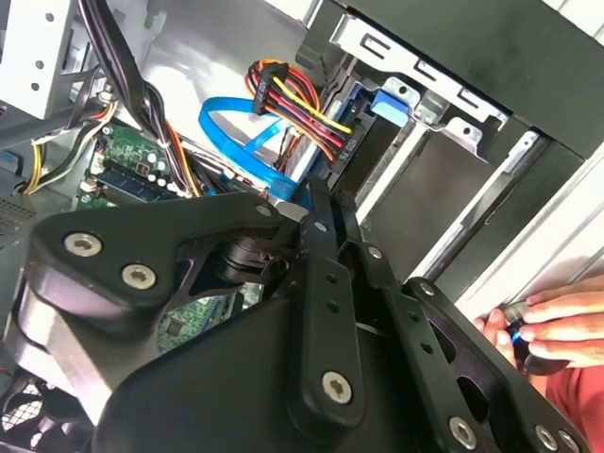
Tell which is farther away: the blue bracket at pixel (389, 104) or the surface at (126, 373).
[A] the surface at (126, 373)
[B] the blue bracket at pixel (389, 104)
[B]
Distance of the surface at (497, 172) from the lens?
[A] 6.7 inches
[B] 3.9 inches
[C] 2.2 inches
[A]
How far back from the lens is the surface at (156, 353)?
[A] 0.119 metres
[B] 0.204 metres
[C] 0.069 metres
[C]
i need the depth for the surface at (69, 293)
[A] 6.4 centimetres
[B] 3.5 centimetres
[A]
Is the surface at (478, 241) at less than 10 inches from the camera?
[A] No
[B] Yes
[B]
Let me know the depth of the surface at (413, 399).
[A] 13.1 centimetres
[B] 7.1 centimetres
[B]
